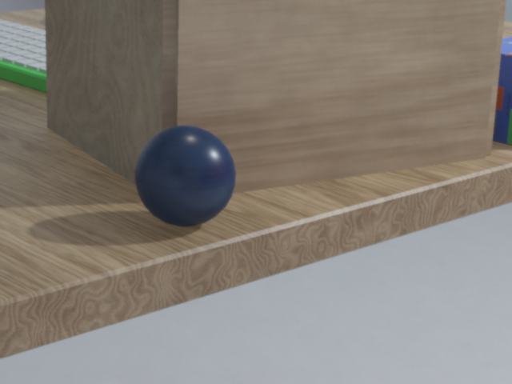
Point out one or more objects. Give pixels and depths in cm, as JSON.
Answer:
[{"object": "ball", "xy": [185, 176], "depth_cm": 62.0}]

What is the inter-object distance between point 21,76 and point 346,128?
355 millimetres

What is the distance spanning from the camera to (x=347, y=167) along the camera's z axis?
2.476 feet

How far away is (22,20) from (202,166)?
75.1 cm

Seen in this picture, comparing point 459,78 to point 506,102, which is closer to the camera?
point 459,78

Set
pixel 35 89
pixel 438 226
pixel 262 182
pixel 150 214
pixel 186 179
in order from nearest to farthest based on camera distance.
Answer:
pixel 186 179, pixel 150 214, pixel 262 182, pixel 35 89, pixel 438 226

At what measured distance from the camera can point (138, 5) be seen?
2.257ft

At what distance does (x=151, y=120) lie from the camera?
2.271 ft

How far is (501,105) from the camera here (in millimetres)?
848

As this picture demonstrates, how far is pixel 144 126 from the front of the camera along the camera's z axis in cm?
70.2

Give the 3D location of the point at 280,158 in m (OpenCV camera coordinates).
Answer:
(0.015, -0.021, 0.726)

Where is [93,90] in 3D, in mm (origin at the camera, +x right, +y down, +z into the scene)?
(-108, -67, 767)

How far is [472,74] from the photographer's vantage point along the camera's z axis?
78.7cm

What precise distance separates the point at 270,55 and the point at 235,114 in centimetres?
4.2

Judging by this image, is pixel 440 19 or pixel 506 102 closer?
pixel 440 19

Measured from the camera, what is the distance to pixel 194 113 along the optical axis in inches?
26.98

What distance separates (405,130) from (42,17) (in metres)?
0.686

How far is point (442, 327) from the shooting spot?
2.284 meters
